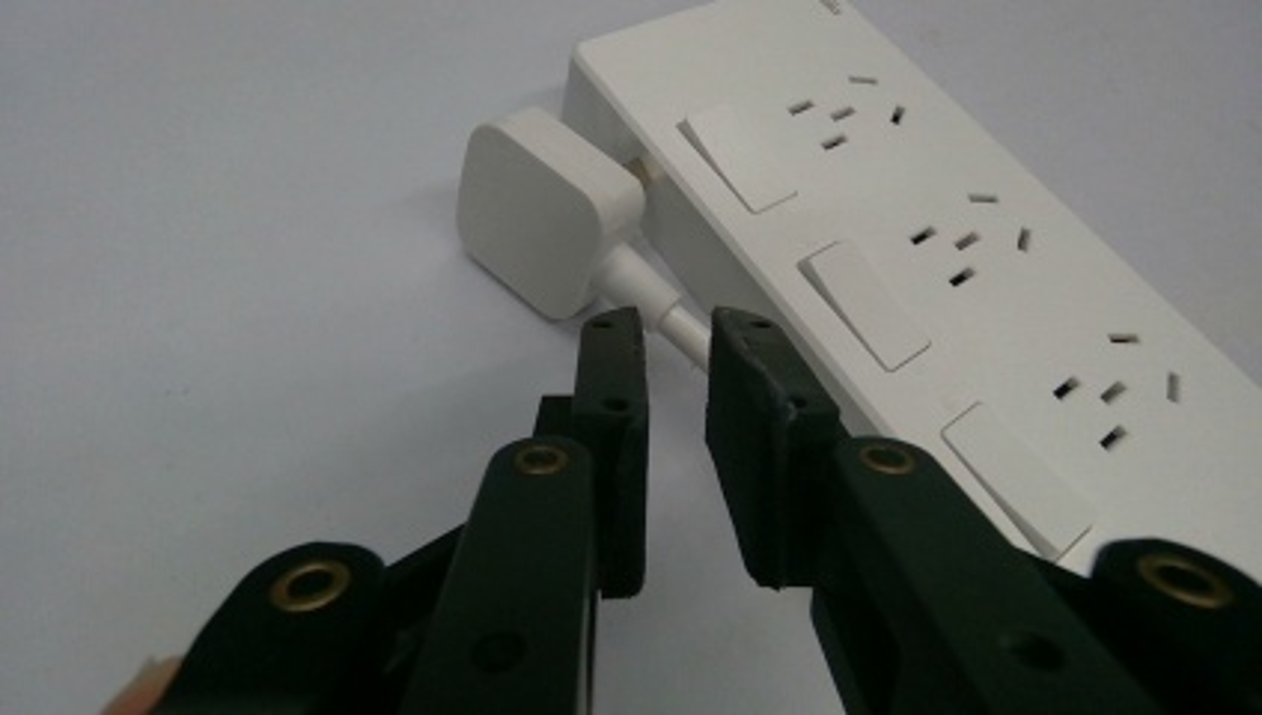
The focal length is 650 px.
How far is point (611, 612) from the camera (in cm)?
12.2
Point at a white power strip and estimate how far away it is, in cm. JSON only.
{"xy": [846, 215], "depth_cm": 14.4}
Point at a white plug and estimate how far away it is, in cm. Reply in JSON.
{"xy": [549, 210], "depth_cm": 12.8}
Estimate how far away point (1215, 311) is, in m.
0.184
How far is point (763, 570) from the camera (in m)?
0.082
